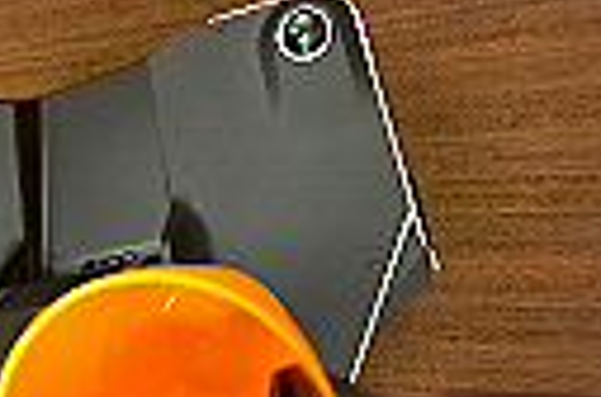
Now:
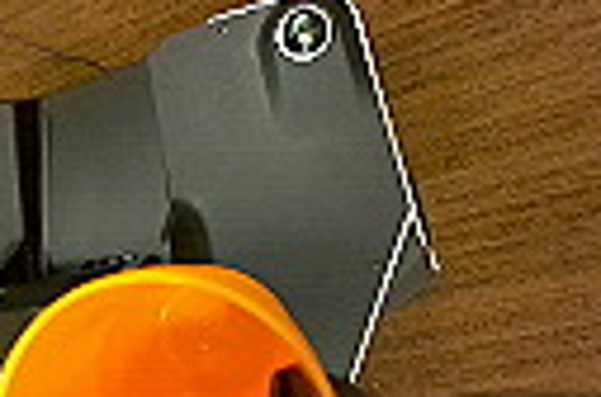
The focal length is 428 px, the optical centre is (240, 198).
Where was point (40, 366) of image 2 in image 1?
on the gripper
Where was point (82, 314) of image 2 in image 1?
on the gripper
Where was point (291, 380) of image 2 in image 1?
on the gripper
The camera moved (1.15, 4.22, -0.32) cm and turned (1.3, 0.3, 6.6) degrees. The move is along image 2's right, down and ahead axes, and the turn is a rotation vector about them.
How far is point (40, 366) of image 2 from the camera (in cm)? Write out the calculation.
In image 1: it moves with the camera, so can't triangulate
Depth ≈ 11.4 cm
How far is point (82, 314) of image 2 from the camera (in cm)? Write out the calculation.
In image 1: it moves with the camera, so can't triangulate
Depth ≈ 11.9 cm
